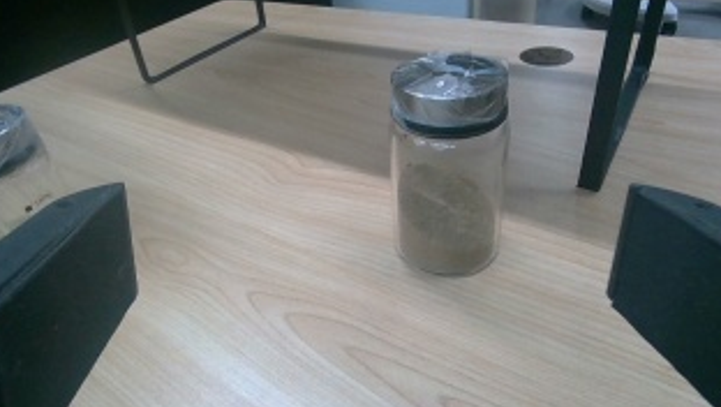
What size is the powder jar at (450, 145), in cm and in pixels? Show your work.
Physical size ≈ 13.1 cm
Edge pixels: (450, 52), (450, 276)
Size in the image = 276 − 52 = 224 px
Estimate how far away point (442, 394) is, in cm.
24.1
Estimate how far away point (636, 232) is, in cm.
9.0
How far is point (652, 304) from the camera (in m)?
0.087
